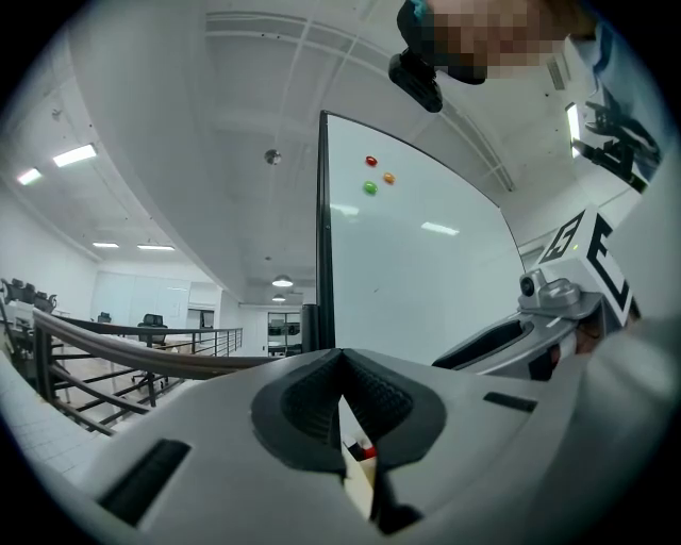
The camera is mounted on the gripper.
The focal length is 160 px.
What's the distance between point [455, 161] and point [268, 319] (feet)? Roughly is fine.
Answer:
Point [268, 319] lies at a distance from point [455, 161] of about 20 ft.
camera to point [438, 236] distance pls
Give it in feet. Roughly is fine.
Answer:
From the viewpoint of this photo, point [438, 236] is 1 ft away.
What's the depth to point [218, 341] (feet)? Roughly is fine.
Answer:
Point [218, 341] is at a depth of 11 ft.
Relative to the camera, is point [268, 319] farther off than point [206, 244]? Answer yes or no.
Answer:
yes
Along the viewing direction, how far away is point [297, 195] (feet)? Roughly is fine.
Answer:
The distance between the lens and point [297, 195] is 8 ft.
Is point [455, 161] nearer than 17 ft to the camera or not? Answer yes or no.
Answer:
yes
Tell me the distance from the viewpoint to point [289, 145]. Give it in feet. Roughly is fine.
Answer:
The range from the camera to point [289, 145] is 6 ft.
